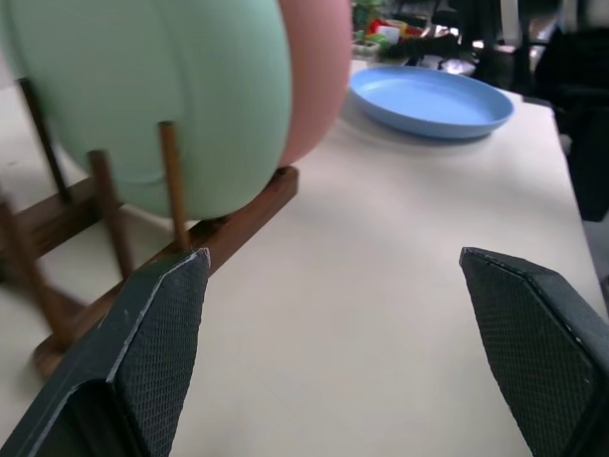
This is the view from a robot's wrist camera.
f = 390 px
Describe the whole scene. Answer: Two dark gripper fingers reach in over a pale tabletop. On the left, a wooden rack with upright pegs holds a light green dish and a pink one, and a round blue plate lies farther back on the table. The background is blurry and cluttered, with dark shapes and a bit of greenery.
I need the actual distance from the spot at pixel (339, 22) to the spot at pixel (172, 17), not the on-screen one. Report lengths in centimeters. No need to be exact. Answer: Straight line: 9 cm.
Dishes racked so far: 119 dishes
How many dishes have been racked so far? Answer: So far, 119 dishes have been racked.
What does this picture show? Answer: A gripper's view of a pale table with a wooden rack holding green and pink dishes and a blue plate lying farther away.
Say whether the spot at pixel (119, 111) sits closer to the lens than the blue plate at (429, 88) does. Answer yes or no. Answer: Yes.
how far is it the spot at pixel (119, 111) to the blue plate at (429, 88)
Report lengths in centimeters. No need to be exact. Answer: I get 45 cm.
